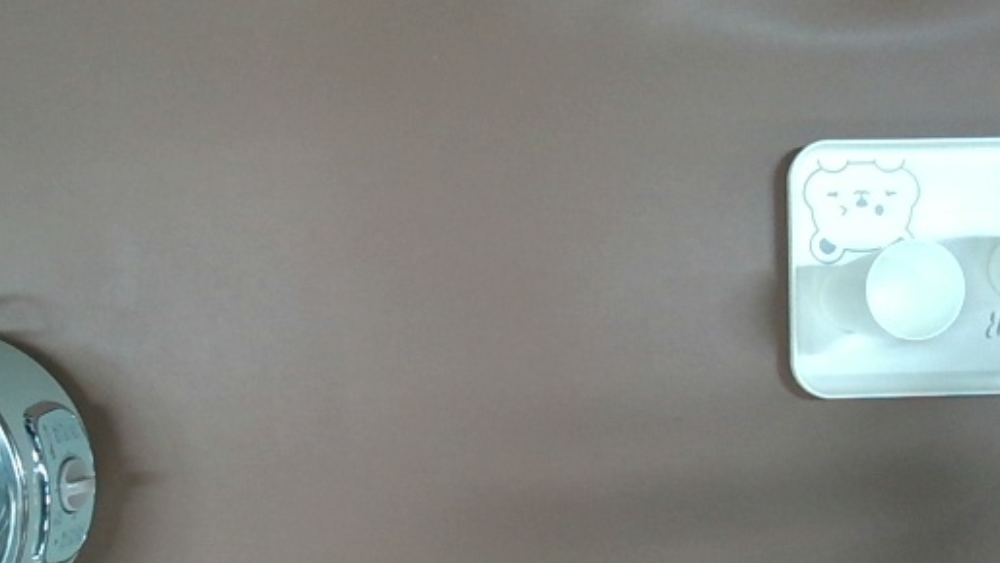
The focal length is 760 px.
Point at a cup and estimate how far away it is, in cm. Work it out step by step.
Pixel: (901, 292)
Edge pixels: (888, 334), (898, 243)
Apparent size = sqrt((898 - 888)^2 + (334 - 243)^2) = 92 px
True size ≈ 7.3 cm
Depth = focal length * true size / apparent size = 760 * 7.3 / 92 = 60.3 cm
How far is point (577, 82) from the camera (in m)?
0.644
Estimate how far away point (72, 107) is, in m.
0.634
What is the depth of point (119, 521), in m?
0.639
